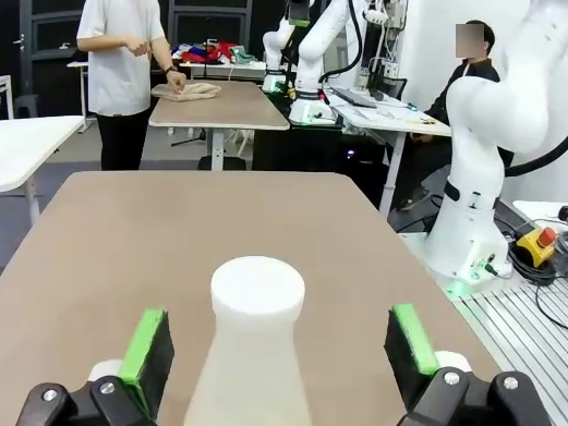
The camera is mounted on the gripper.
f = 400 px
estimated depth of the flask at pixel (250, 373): 8 in
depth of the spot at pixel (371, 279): 20 in
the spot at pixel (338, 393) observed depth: 14 in
